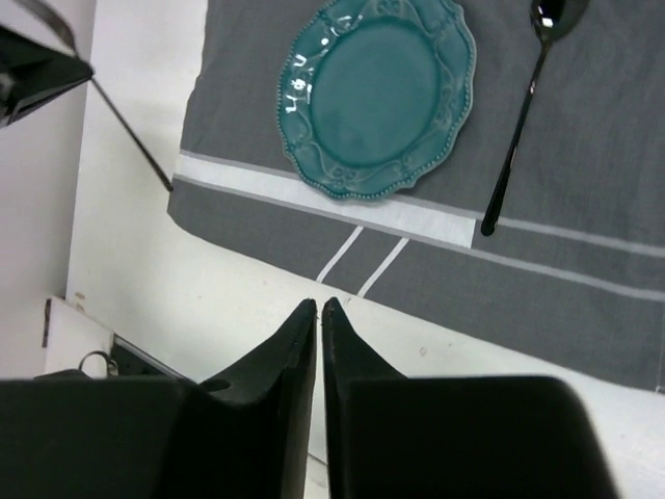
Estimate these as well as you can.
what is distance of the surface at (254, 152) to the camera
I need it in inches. It's 18.4 inches away.
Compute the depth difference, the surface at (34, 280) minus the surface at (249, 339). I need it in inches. It's 8.3 inches deeper.
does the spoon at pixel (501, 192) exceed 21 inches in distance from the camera no
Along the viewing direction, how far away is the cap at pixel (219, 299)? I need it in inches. I'd need a view that shows the cap, and this one doesn't.
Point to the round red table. No round red table in view, so I can't say.
